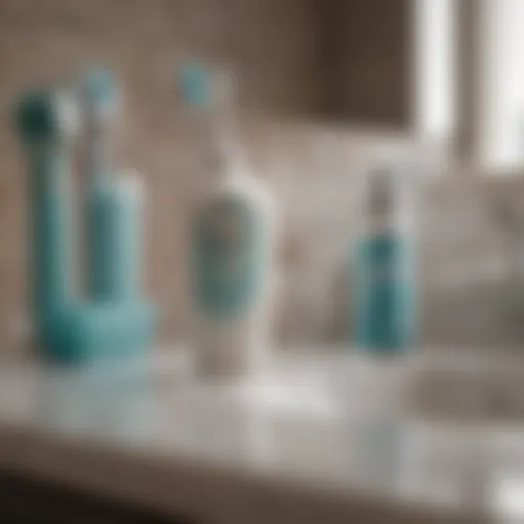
Find the depth of the bottle label. Answer in centimetres. Roughly is fine.

95

What distance separates the toothbrush head at [46, 116] from the teal toothbrush handle at [49, 234], in centimetres? Roughly is fine.

8

What's the depth of the teal toothbrush handle at [49, 234] in this frame, in centimetres? Roughly is fine.

103

Report the depth value at the teal spray bottle. Answer in centimetres. Roughly is fine.

112

Need depth of the toothbrush head at [46, 116] from the camera. Answer in centimetres. Roughly is fine.

101

What distance separates the toothbrush bristle at [194, 84] from the camera, in centimetres? Roughly is fine.

106

Checking: how far is the surface at [116, 313] from my camera right now, in centimetres? Roughly is fine.

102

